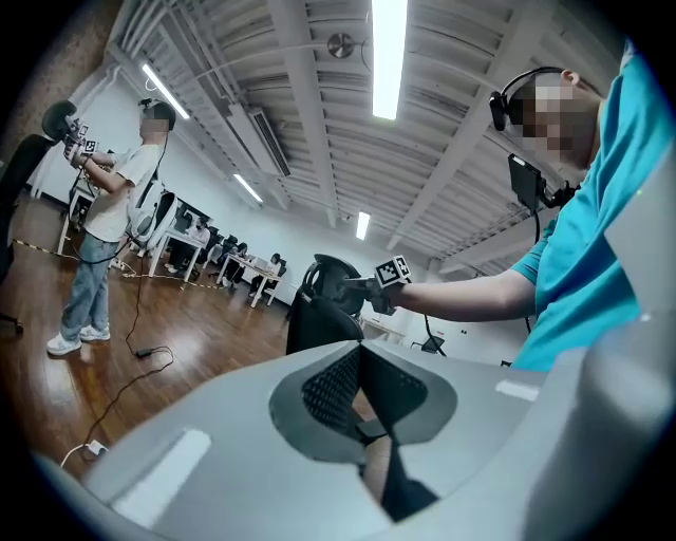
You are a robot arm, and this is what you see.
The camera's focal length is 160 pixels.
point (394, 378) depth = 6.7 cm
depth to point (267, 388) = 5.4 cm
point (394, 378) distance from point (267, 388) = 5.9 cm
